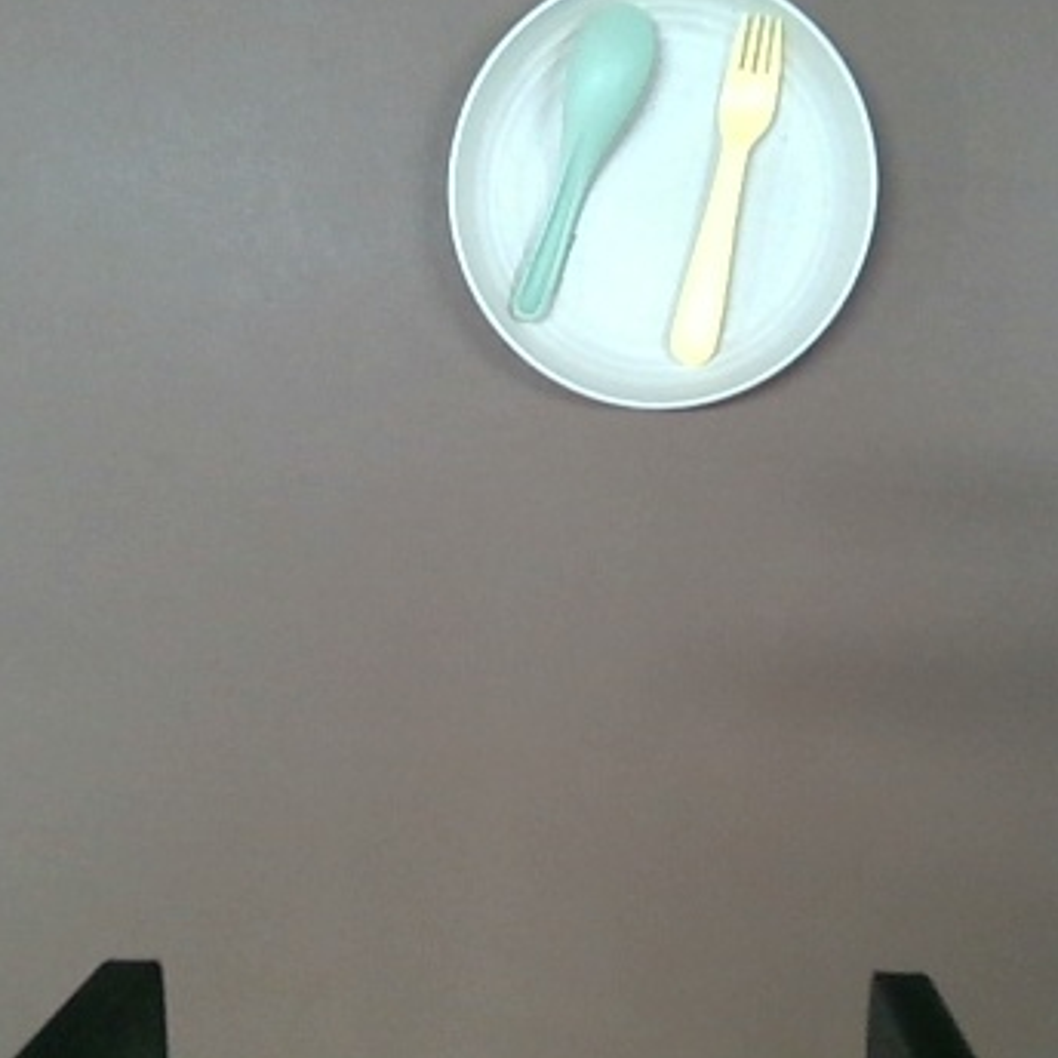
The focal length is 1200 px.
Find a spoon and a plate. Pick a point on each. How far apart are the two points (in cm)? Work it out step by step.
Spoon: at (616, 50), depth ≈ 55.0 cm
Plate: at (813, 167), depth ≈ 56.9 cm
Gap in the image plane ≈ 10.6 cm
Depth gap = 56.9 − 55.0 = 1.9 cm
Distance = √(gap in the image plane² + depth gap²) = √(10.6² + 1.9²) = 10.8 cm
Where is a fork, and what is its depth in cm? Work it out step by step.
Location: (751, 81)
Edges: (692, 363), (766, 17)
Apparent size = √((766 − 692)² + (363 − 17)²) = 354 px
Actual size ≈ 16.2 cm
Distance = focal length × actual size ÷ apparent size = 1200 × 16.2 ÷ 354 = 54.9 cm
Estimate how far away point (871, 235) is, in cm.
57.6
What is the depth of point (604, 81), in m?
0.55
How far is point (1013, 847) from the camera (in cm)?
63.9
